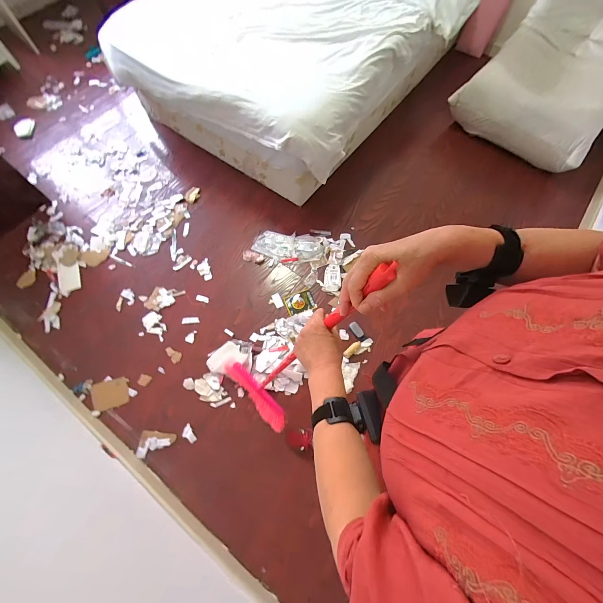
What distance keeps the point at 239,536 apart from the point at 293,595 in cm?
23.6

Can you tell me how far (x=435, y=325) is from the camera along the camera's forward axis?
1296mm

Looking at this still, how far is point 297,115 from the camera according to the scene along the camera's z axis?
3.601 feet

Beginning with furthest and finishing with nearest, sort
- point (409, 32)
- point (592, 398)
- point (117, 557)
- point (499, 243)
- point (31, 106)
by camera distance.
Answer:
point (31, 106) > point (409, 32) > point (117, 557) > point (499, 243) > point (592, 398)

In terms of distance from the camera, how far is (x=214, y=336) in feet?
4.095

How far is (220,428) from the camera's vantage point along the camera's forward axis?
1.116 meters

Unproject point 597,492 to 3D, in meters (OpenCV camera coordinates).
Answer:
(0.144, 0.093, 0.139)

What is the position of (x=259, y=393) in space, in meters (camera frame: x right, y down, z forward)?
(-0.158, 0.350, 1.082)

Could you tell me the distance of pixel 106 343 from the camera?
122.4cm

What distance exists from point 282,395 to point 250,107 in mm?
1162

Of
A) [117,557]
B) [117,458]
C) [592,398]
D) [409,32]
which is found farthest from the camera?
[409,32]

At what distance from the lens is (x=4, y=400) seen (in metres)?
0.971

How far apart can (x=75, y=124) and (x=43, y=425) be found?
1672 mm

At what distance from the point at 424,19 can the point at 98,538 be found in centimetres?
236.2

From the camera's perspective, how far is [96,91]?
6.072ft

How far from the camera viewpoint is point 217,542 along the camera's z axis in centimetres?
94.2

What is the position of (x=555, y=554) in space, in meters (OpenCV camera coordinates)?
(0.122, 0.122, 0.138)

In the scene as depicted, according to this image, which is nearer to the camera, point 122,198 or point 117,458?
point 117,458

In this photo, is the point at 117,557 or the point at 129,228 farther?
the point at 129,228

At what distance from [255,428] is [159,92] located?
5.169 feet

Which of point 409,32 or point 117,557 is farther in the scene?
point 409,32

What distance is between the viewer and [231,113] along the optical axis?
119.0 cm

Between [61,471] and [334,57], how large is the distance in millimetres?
1863
